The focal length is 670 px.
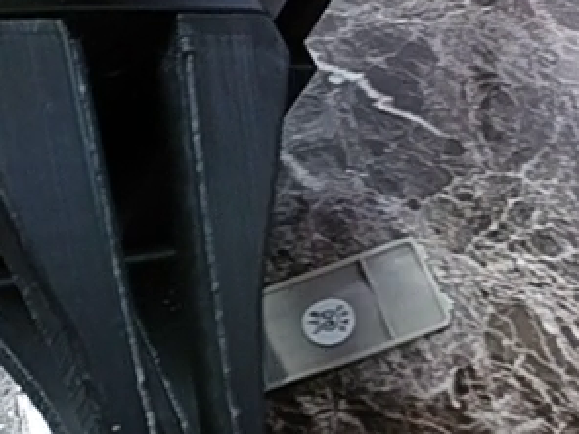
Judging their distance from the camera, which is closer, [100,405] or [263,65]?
[100,405]

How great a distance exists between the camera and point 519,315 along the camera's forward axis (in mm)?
139

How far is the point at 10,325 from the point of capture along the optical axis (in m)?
0.110

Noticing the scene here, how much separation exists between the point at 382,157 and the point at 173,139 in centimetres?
8.6

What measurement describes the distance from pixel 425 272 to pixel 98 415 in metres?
0.085

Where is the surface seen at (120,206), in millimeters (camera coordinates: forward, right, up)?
(124, -32, 2)

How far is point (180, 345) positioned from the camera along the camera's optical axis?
0.113 meters

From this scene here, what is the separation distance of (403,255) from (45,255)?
89 millimetres

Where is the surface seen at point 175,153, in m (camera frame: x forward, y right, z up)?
(0.096, -0.016, 0.009)

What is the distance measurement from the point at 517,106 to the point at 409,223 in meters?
0.048

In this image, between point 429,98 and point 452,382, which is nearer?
point 452,382

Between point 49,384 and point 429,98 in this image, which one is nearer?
point 49,384

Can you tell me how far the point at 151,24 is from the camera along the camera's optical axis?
3.87 inches

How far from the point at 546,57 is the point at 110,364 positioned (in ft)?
0.506

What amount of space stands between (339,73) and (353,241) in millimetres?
59

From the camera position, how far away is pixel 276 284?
0.496 ft

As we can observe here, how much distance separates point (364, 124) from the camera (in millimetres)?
180

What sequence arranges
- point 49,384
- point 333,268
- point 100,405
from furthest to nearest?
point 333,268, point 49,384, point 100,405

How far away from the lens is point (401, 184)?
165 millimetres

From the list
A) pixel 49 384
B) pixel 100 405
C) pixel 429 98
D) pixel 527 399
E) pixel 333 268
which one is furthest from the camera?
pixel 429 98

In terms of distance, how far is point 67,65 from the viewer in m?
0.086

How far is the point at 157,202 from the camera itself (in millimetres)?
123

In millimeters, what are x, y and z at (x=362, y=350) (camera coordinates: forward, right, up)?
(139, 16, -28)
